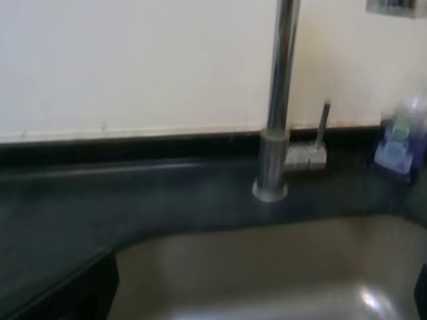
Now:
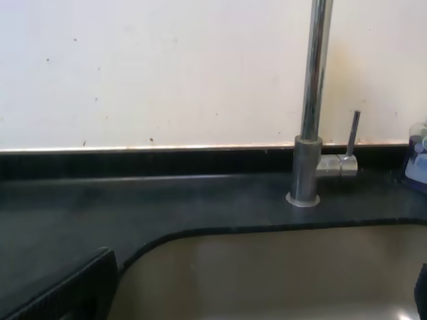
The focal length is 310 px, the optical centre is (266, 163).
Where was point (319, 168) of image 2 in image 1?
[286, 162]
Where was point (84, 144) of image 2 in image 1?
[23, 135]
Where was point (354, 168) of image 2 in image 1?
[323, 160]
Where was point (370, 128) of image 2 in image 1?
[341, 110]
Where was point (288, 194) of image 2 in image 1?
[255, 186]
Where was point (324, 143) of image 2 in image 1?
[293, 128]
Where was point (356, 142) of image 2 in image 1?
[326, 124]
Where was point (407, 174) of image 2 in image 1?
[376, 160]
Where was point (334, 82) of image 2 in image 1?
[304, 62]
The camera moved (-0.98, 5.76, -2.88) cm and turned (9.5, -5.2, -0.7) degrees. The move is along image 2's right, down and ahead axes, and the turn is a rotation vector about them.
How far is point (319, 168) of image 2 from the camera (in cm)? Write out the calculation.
In image 1: (286, 162)
Lens distortion: small
Without the rotation = (286, 162) rotated by (-9.5, 5.2, 0.7) degrees = (315, 215)
Disparity in y = 215 − 168 = 47 px
Pixels from centre = 215 − 163 = 52 px
Depth = (focal length × move down − pixels from centre × move ahead) ÷ disparity = (310 × 5.76 − 52 × (-2.88)) ÷ 47 = (1785.6 − (-149.76)) ÷ 47 = 1935.36 ÷ 47 = 41.2 cm
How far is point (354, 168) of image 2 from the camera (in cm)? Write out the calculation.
In image 1: (323, 160)
Lens distortion: small
Without the rotation = (323, 160) rotated by (-9.5, 5.2, 0.7) degrees = (353, 213)
Disparity in y = 213 − 168 = 45 px
Pixels from centre = 213 − 163 = 50 px
Depth = (focal length × move down − pixels from centre × move ahead) ÷ disparity = (310 × 5.76 − 50 × (-2.88)) ÷ 45 = (1785.6 − (-144)) ÷ 45 = 1929.6 ÷ 45 = 42.9 cm
